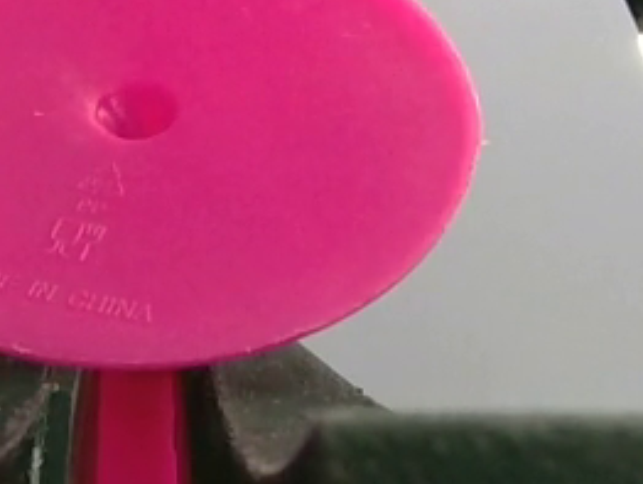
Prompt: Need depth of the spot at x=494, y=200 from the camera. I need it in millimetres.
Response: 689 millimetres

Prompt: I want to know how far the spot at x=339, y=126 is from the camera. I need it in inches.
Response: 4.2 inches

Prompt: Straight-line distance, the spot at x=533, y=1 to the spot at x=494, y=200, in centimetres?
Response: 13.8 centimetres

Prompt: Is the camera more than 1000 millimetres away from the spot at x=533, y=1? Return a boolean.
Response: false

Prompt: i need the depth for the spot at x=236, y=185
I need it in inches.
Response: 3.9 inches

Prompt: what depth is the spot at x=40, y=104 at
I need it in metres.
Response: 0.101 metres

